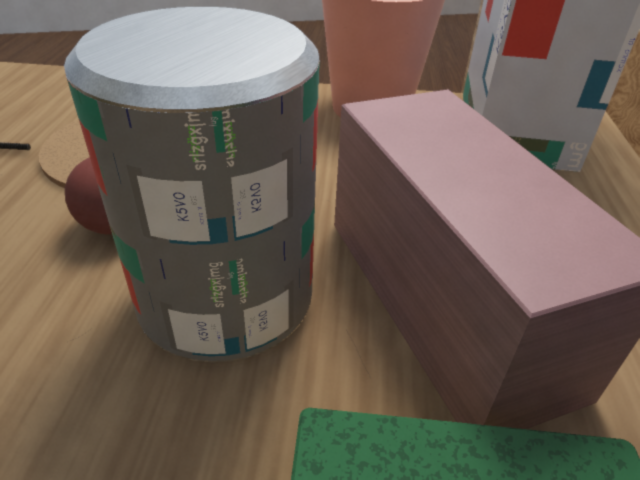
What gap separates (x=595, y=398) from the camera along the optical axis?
0.19m

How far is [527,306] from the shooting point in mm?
134

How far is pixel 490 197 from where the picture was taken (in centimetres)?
17.1

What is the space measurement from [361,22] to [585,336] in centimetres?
22.0

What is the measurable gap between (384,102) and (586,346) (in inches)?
4.92

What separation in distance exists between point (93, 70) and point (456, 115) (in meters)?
0.14

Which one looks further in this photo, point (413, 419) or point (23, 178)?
point (23, 178)

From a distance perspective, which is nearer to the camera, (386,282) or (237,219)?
(237,219)

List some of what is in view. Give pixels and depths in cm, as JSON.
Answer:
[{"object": "can", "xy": [205, 171], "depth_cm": 14.0}]

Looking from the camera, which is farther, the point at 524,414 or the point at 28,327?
the point at 28,327

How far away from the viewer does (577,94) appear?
0.28 m

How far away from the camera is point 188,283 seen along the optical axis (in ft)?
0.55

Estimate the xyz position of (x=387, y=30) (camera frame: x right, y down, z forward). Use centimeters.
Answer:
(3.9, -12.1, 29.9)

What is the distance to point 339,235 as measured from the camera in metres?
0.26

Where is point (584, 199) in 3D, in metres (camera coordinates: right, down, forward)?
(0.088, -0.013, 0.172)

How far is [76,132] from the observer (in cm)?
32.2

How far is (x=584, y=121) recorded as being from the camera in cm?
29.1

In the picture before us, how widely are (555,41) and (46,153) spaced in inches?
11.31
